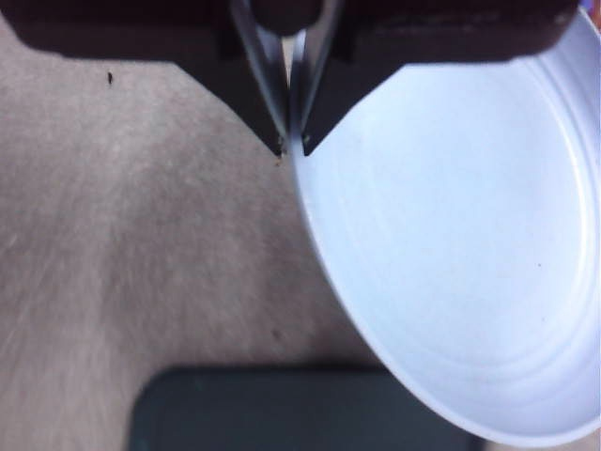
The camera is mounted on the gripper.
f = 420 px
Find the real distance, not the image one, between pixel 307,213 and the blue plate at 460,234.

Roughly 8.7 cm

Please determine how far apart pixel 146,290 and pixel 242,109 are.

Roughly 15.5 cm

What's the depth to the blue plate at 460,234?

Roughly 17.5 cm

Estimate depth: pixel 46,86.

Roughly 19.8 cm

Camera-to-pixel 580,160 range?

Roughly 21.0 cm

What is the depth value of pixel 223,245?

Roughly 24.1 cm

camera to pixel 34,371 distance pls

Roughly 20.5 cm

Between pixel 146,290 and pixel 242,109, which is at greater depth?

Pixel 146,290

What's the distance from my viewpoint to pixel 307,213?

Roughly 11.8 cm

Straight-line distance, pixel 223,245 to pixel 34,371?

Roughly 11.0 cm

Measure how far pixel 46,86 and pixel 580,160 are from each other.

Roughly 25.9 cm

